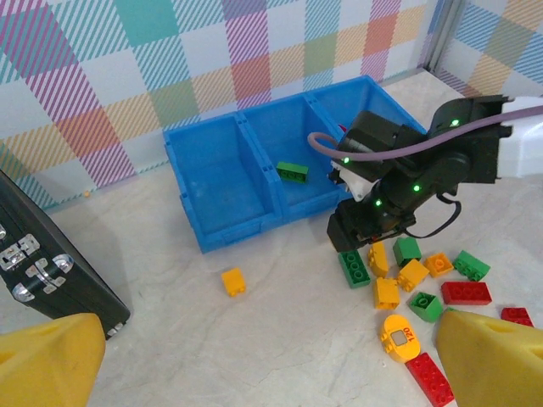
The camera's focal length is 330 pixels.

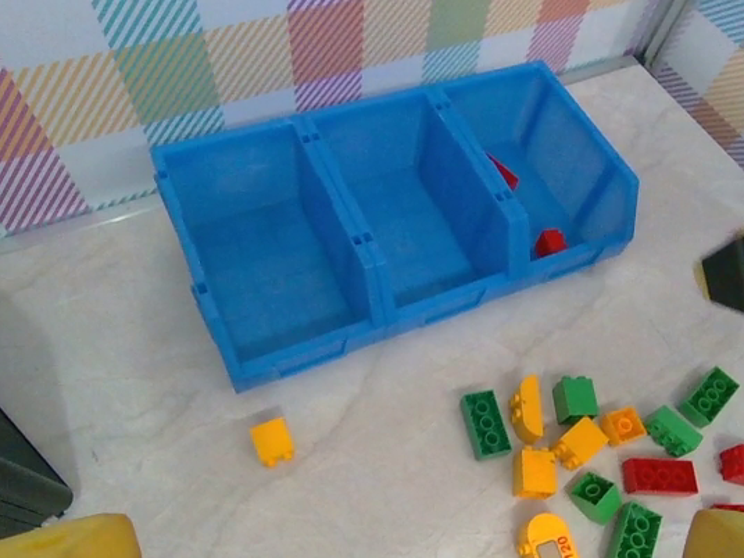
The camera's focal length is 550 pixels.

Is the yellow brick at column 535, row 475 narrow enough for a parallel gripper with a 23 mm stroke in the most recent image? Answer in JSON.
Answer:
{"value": false}
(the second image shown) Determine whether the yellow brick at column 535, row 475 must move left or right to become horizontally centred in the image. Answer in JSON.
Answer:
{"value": "left"}
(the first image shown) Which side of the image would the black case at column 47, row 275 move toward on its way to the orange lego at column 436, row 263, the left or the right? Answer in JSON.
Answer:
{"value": "right"}
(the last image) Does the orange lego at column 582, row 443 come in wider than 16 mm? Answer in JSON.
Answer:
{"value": true}
